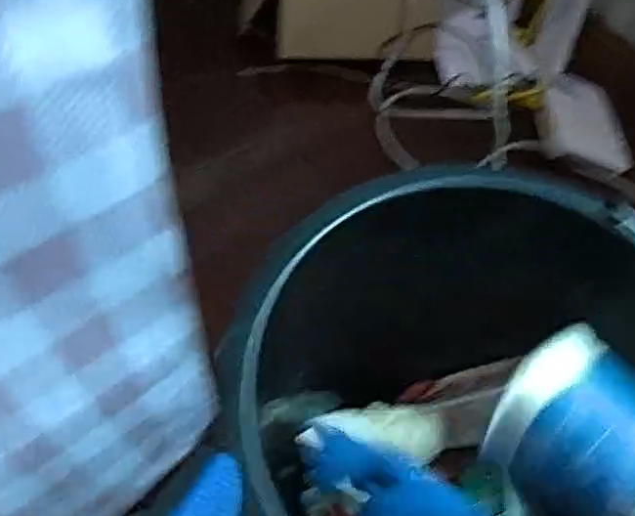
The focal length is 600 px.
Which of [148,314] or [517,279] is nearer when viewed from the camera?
[148,314]

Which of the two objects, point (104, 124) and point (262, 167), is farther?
point (262, 167)

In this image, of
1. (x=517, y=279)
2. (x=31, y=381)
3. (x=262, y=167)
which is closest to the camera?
(x=31, y=381)

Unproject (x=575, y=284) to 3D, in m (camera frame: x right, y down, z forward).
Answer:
(0.146, 0.015, 0.317)

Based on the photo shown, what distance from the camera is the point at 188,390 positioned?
17.9 cm

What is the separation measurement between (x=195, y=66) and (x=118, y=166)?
0.670 m

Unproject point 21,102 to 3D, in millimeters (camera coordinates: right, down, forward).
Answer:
(-43, -22, 77)

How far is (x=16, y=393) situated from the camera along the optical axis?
121 mm

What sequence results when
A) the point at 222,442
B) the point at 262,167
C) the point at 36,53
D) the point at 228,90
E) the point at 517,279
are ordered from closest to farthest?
the point at 36,53
the point at 222,442
the point at 517,279
the point at 262,167
the point at 228,90

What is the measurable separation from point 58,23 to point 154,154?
0.111 ft

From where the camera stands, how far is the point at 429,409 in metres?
0.383

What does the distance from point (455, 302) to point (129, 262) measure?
272 mm

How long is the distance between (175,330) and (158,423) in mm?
48

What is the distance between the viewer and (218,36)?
75.6 centimetres

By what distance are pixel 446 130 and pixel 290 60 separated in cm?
22.1

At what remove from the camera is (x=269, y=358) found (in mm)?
258

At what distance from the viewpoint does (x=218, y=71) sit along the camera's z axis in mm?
711

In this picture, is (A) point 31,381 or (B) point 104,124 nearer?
(B) point 104,124

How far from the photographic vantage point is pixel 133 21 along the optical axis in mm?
79

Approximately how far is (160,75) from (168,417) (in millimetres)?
610

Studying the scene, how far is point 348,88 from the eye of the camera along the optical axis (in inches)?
27.53

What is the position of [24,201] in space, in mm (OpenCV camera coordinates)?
(-48, -10, 90)

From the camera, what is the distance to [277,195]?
0.599 meters
